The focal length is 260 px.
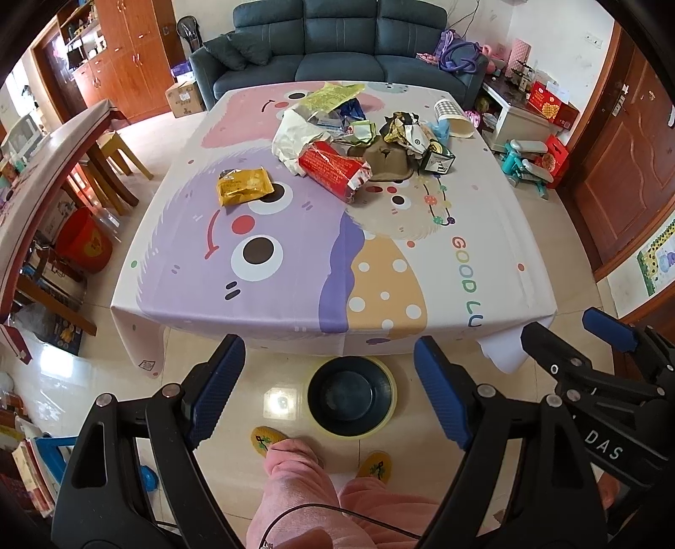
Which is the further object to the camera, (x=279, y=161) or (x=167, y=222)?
(x=279, y=161)

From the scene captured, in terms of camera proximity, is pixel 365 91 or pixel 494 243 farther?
pixel 365 91

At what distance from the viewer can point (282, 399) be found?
2.662 feet

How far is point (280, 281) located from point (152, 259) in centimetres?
19.2

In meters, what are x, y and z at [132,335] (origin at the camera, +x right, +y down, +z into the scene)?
(-0.305, 0.105, 0.298)

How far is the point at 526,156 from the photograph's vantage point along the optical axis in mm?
1408

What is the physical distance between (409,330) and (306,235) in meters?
0.158

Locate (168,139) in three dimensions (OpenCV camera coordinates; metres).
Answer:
(-1.347, -1.047, 1.633)

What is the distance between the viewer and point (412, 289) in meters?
0.270

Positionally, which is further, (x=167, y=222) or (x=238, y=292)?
(x=167, y=222)

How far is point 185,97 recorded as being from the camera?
1.654m

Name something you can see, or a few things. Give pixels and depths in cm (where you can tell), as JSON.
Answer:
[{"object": "yellow packet", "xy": [244, 191], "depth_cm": 32.1}, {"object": "red packet", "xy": [333, 168], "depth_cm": 27.0}, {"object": "dark sofa", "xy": [333, 40]}, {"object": "table", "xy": [295, 304], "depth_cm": 26.1}, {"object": "paper cup", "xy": [451, 115], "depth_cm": 39.3}]

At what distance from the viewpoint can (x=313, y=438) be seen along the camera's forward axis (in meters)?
0.745

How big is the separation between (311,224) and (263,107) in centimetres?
37.2

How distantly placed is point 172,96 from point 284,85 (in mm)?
2002

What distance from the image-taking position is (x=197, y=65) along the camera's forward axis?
1185 millimetres

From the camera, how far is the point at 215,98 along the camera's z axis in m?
1.439

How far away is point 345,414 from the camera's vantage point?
0.750 m
